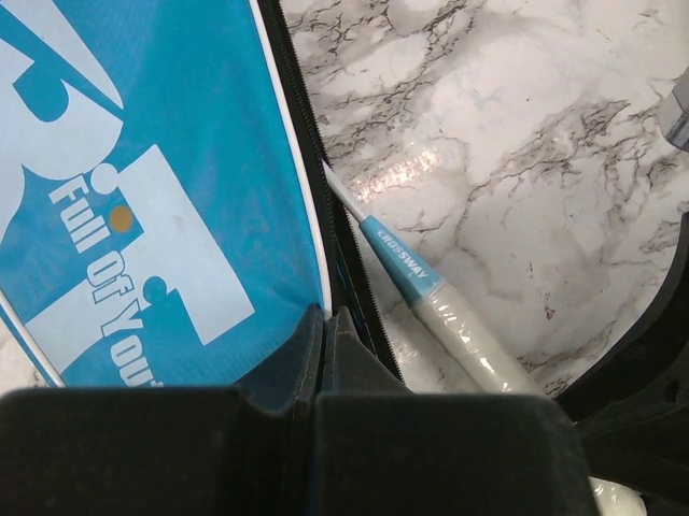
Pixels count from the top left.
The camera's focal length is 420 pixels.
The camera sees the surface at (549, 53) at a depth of 27.3 centimetres.
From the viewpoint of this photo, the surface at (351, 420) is 3.2 centimetres away.
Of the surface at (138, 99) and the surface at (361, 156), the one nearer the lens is the surface at (138, 99).
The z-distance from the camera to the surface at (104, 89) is 18.3 centimetres.
